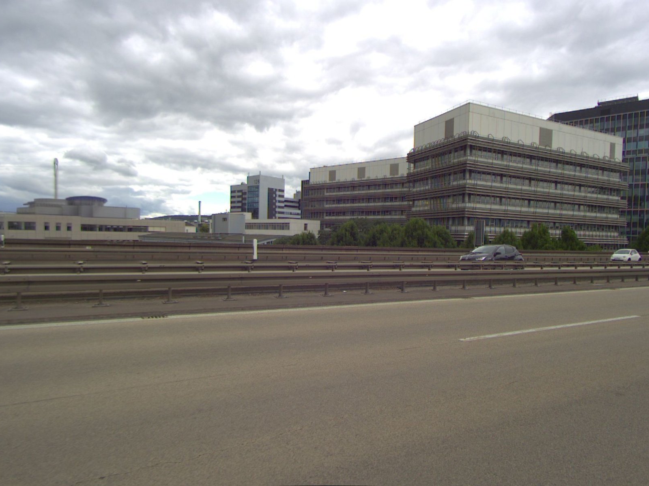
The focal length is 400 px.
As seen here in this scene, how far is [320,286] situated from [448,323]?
183 inches

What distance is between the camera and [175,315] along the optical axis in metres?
7.49

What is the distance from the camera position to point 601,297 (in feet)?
39.0

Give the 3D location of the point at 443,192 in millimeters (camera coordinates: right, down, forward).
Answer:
(23505, -9683, 78863)

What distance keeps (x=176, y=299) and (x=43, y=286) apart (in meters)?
2.38

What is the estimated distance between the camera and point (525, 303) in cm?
1043

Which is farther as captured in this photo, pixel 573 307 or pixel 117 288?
pixel 573 307

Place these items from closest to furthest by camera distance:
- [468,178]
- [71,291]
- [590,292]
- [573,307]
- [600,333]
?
1. [600,333]
2. [71,291]
3. [573,307]
4. [590,292]
5. [468,178]

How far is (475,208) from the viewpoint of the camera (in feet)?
250

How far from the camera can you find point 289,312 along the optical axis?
814cm

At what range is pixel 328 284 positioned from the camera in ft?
38.2

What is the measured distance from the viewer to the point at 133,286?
9168 millimetres

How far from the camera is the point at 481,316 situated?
823 cm

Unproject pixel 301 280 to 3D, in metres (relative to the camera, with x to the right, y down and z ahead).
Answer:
(-0.63, 1.02, 11.22)

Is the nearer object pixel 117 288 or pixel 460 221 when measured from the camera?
pixel 117 288

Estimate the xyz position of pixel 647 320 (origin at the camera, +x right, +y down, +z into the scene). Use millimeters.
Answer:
(6688, 1551, 8157)

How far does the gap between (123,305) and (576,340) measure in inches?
318

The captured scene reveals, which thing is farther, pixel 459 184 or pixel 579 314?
pixel 459 184

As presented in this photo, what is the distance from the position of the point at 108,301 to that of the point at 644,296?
15.0 m

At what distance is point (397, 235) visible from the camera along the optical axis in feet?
146

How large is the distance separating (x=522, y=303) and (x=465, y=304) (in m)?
1.59

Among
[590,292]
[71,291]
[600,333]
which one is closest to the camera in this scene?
[600,333]

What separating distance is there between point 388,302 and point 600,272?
15.0 metres
